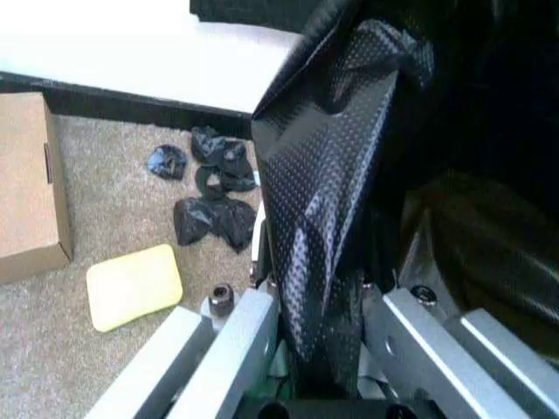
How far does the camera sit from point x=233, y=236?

486 mm

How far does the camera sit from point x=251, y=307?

82 mm

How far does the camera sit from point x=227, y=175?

528 mm

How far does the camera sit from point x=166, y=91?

471 mm

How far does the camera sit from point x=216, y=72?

460 mm

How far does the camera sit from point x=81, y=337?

363 mm

